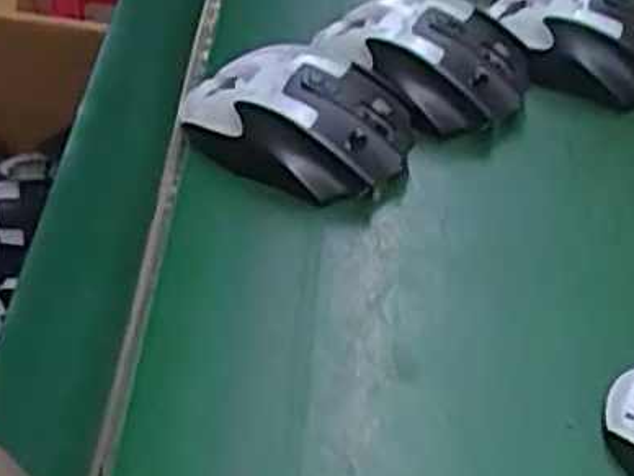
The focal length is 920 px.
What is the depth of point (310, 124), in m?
0.425
